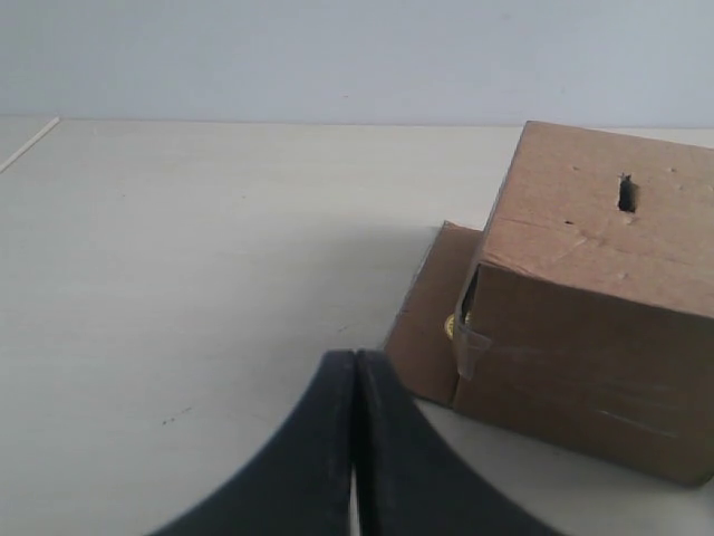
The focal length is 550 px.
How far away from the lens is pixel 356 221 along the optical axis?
491mm

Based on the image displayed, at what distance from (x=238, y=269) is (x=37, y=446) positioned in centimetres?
17.8

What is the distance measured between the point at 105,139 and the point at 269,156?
0.20 m

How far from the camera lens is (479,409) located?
12.41 inches

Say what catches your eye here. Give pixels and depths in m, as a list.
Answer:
- box (590, 336): 0.261 m

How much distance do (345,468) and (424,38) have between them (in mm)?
587

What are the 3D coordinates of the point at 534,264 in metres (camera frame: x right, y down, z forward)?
(0.087, 0.010, 0.265)

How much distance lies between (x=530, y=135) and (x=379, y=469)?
351 millimetres

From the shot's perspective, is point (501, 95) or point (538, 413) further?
point (501, 95)

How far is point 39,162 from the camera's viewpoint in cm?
58.1

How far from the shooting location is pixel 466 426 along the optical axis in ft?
1.04

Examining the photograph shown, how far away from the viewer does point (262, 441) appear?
0.31 meters

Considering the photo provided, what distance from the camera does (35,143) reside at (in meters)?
0.62

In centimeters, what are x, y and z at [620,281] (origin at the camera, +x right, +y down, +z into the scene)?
(12.2, 1.8, 25.5)

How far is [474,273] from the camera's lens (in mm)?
273

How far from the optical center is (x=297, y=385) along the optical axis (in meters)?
0.34

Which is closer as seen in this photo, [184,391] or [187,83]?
[184,391]

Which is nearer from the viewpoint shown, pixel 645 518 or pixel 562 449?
pixel 645 518
